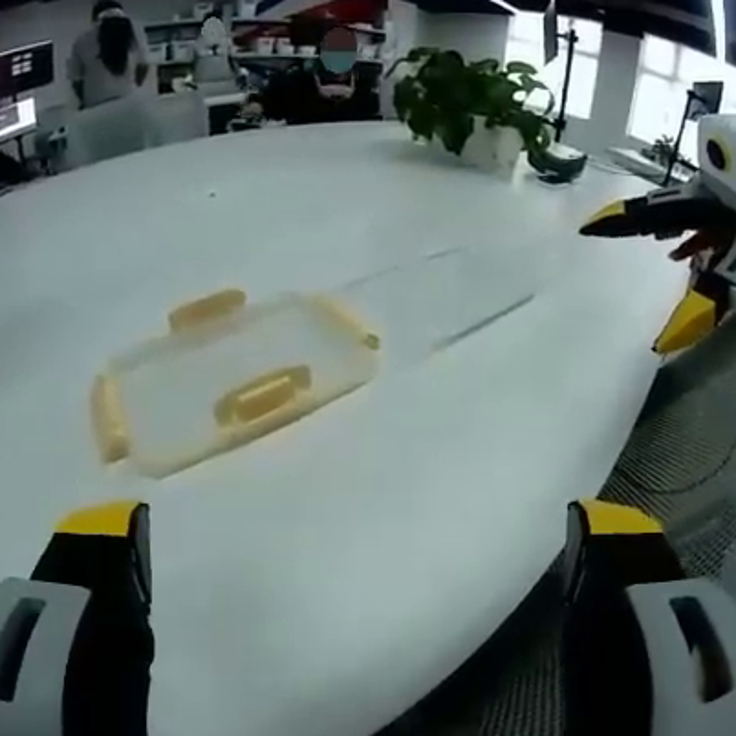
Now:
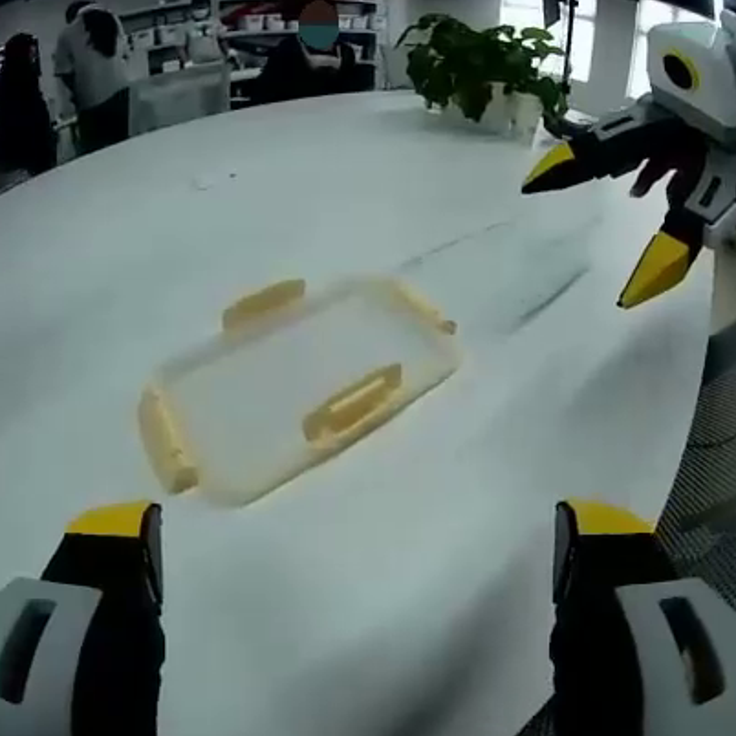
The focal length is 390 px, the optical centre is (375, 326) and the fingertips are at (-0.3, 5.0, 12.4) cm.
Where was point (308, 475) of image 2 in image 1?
[222, 457]
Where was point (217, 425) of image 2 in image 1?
[152, 409]
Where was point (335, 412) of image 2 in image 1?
[243, 402]
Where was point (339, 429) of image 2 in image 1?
[249, 418]
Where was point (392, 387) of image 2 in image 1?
[301, 386]
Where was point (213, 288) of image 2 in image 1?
[171, 295]
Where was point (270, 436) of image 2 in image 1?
[191, 421]
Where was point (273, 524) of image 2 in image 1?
[183, 494]
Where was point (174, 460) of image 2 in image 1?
[112, 433]
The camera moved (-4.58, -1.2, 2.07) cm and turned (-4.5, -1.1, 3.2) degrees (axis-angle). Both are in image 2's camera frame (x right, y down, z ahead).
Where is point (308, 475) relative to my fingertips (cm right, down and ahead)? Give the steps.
Same point in image 1: (222, 457)
Lens distortion: too large to triangulate
Depth: about 18.3 cm
Right of the camera: about -3.3 cm
Down from the camera: about 7.5 cm
From the fingertips = (right, down, depth) - fingertips = (-3.3, 7.5, 18.3) - (-0.3, 5.0, 12.4) = (-3.0, 2.5, 5.9) cm
Would the fingertips close on that exact spot? no
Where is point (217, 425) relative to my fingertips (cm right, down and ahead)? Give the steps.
Same point in image 1: (152, 409)
Lens distortion: too large to triangulate
Depth: about 20.1 cm
Right of the camera: about -8.9 cm
Down from the camera: about 5.6 cm
From the fingertips = (right, down, depth) - fingertips = (-8.9, 5.6, 20.1) - (-0.3, 5.0, 12.4) = (-8.6, 0.6, 7.7) cm
Would the fingertips close on that exact spot? no
